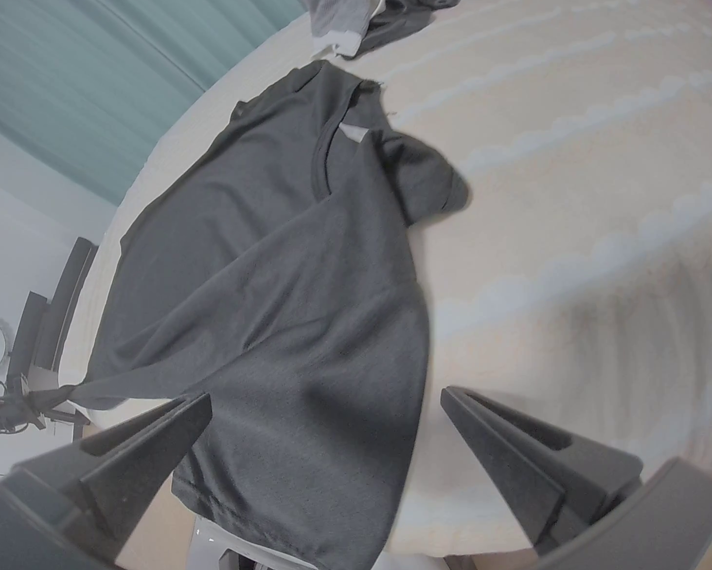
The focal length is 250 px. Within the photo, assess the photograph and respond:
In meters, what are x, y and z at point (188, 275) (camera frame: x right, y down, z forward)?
(-0.169, -0.008, 0.221)

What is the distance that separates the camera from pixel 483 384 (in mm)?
94

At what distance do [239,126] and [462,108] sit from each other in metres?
0.30

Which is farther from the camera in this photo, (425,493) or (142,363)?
(142,363)

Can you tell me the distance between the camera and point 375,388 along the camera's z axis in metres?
0.11

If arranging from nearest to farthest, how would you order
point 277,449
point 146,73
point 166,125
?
1. point 277,449
2. point 146,73
3. point 166,125

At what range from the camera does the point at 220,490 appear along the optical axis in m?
0.11

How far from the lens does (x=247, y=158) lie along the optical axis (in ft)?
0.83

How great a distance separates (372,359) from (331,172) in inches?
5.37

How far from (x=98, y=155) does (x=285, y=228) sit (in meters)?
2.47

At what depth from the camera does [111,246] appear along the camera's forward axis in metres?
0.59

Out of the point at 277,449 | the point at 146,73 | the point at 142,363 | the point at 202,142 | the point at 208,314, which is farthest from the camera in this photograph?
the point at 146,73

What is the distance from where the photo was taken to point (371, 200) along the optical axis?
13.4 centimetres

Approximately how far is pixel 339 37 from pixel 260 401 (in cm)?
40.5

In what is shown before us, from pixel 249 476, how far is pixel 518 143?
24.2 centimetres

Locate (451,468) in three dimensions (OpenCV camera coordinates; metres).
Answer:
(0.040, 0.073, 0.087)

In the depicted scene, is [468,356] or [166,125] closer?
[468,356]

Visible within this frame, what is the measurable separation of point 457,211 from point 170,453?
15.8 cm

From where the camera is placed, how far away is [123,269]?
1.205 feet

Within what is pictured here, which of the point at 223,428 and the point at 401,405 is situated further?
the point at 223,428

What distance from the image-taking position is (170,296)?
0.740 ft

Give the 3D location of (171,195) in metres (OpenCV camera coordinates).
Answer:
(-0.335, -0.163, 0.369)

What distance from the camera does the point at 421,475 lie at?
0.296 feet
